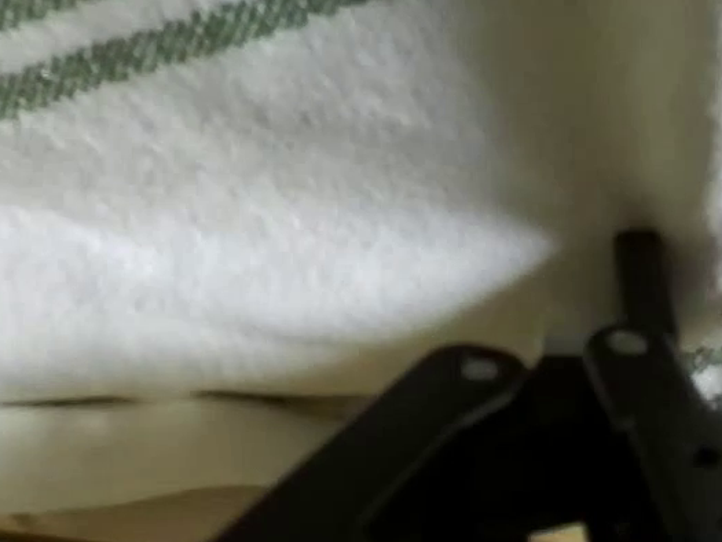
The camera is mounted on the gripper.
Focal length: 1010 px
Which is more close to camera, the spot at pixel (294, 541) or the spot at pixel (715, 153)? Answer in JSON. -> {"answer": "spot at pixel (294, 541)"}
Find the distance between the spot at pixel (206, 440) and the camera. In m, please. Answer in JSON. -> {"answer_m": 0.195}
Which lies at the greater depth: the spot at pixel (230, 8) or the spot at pixel (686, 440)? Answer in JSON. -> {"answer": "spot at pixel (230, 8)"}
If I'm looking through this camera, how far away is the spot at pixel (349, 96)? In m, please. Answer in JSON. -> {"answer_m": 0.150}
Tell me the distance from the camera to the spot at pixel (319, 275). In m, please. Answer in JSON. -> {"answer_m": 0.169}
